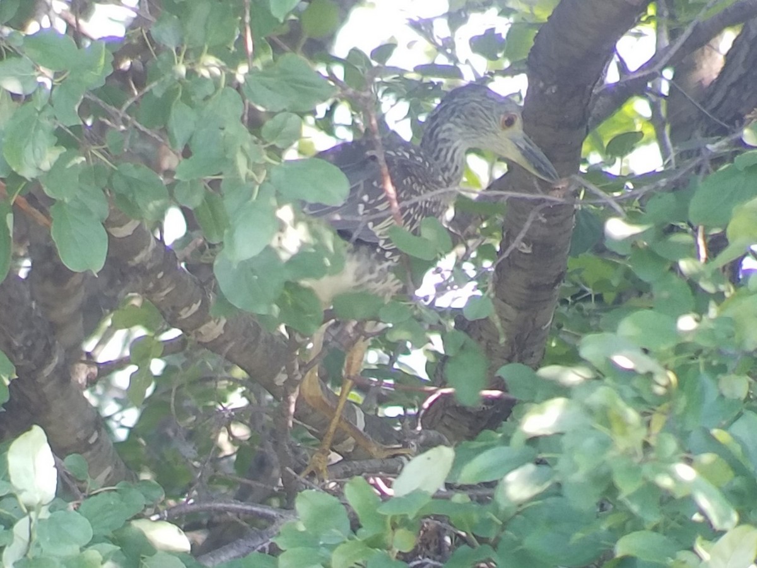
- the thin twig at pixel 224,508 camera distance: 1.2 meters
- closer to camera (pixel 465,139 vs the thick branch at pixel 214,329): The thick branch at pixel 214,329
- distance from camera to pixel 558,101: 1.3 meters
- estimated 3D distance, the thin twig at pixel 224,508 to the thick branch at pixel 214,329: 0.3 meters
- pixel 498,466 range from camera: 0.9 meters
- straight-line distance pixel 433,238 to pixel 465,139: 0.6 meters
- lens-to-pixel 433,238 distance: 1.1 meters
